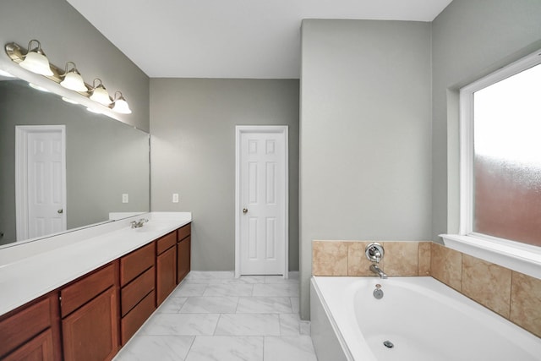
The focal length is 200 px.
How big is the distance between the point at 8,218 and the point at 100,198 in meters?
0.69

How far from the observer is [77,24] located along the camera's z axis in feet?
5.55

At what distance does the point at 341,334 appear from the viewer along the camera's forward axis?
1070 millimetres

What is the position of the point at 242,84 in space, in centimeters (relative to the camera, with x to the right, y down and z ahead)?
(-38, -129, 275)

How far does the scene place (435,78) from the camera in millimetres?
1735

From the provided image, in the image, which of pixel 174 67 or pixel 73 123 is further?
pixel 174 67

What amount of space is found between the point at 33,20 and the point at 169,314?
254cm

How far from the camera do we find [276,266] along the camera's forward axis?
9.28 feet

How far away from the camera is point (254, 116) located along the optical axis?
9.04 feet

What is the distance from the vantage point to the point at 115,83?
2.15m

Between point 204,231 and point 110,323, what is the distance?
1.40 metres

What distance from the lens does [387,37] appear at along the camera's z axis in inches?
70.4

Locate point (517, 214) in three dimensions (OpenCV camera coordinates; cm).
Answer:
(151, 21, 124)

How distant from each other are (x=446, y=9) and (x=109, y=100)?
3.04 m

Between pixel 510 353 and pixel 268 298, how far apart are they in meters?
1.82

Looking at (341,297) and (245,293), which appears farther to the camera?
(245,293)

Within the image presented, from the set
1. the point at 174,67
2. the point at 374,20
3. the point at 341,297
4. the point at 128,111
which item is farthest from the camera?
the point at 174,67

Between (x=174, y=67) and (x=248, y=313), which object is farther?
(x=174, y=67)

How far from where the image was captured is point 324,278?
5.71 feet

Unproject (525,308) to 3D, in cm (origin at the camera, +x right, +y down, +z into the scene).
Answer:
(138, 69, 111)

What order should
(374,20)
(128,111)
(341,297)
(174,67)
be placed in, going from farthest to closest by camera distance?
1. (174,67)
2. (128,111)
3. (374,20)
4. (341,297)

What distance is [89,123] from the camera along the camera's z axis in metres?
1.80

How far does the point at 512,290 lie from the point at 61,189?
9.91 feet
